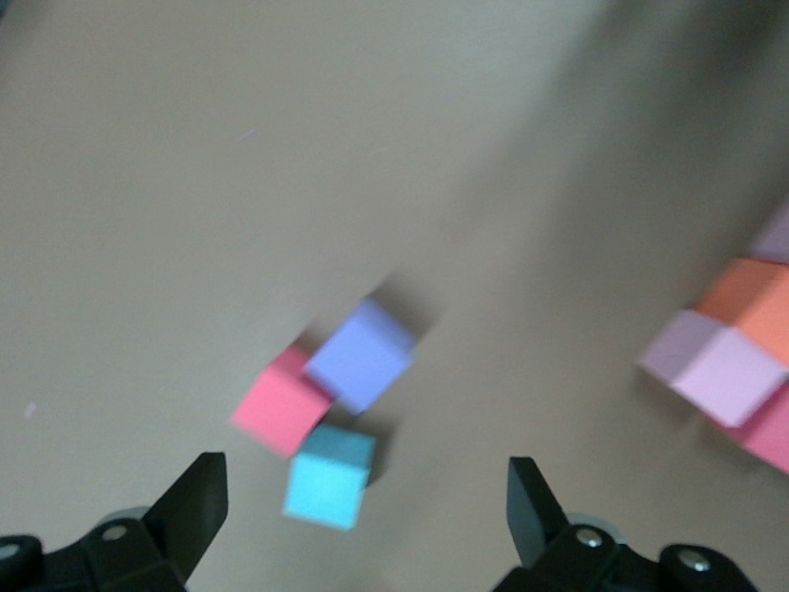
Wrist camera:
In the frame, the purple block at pixel (771,246) relative to the blue cube at pixel (329,469) is on the right.
For horizontal centring in the image, the purple cube at pixel (703,357) has to move to the left.
Vertical direction in the photo, the purple block at pixel (771,246) to the purple cube at pixel (703,357): down.
The way the blue cube at pixel (329,469) must go, vertically in the frame, to land at the purple block at pixel (771,246) is up.
